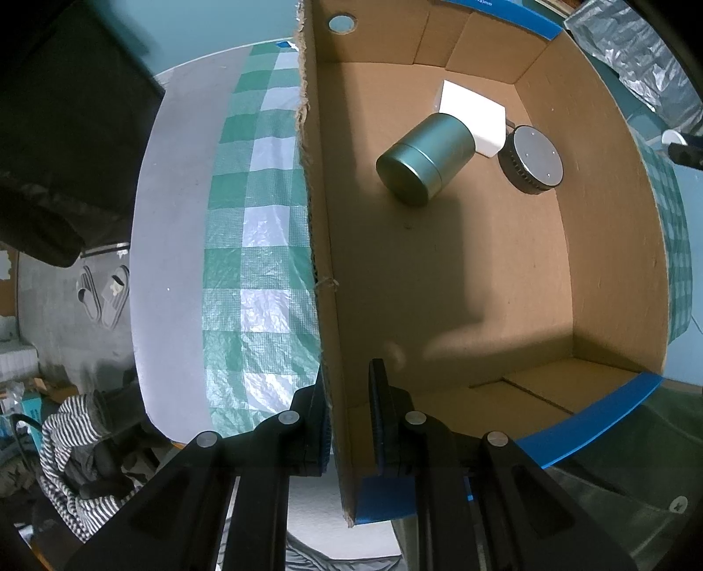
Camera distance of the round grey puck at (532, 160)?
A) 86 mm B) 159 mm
B
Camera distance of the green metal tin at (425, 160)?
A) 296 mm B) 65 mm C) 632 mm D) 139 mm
D
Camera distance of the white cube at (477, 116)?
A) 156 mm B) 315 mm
A
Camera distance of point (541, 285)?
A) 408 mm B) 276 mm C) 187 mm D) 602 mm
C
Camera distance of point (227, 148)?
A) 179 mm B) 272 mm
A
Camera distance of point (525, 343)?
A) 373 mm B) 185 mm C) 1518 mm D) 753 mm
B
